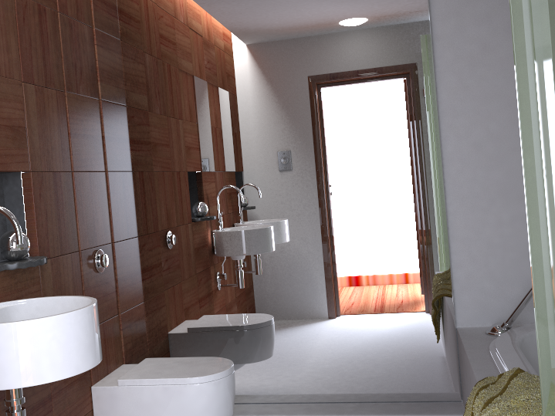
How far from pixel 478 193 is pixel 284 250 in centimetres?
89

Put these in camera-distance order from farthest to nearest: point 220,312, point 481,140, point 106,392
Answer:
point 220,312 > point 481,140 > point 106,392

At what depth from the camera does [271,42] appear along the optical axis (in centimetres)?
313

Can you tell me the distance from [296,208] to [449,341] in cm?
89

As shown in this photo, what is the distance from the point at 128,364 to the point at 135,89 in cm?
129

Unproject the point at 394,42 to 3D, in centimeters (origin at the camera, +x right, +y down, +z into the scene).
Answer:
(51, -73, 304)

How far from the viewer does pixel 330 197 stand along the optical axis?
3.12 m

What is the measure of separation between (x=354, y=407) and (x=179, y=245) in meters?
1.09

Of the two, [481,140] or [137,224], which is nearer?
[481,140]

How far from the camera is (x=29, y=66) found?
2.41 meters

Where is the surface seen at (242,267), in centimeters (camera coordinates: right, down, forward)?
(-16, 28, 321)

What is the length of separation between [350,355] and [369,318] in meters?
0.19

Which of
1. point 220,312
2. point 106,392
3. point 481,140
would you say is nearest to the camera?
point 106,392

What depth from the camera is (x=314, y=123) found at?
3117 millimetres

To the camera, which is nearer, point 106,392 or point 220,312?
point 106,392

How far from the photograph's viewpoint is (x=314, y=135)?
123 inches

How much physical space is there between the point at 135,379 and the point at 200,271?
71 cm

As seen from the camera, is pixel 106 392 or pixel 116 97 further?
pixel 116 97

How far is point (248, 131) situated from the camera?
10.4 ft

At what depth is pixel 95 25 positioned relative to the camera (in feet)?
9.75

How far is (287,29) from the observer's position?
10.2 feet

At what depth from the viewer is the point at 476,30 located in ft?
9.84

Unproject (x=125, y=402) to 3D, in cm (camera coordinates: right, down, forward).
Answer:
(-60, 76, 267)
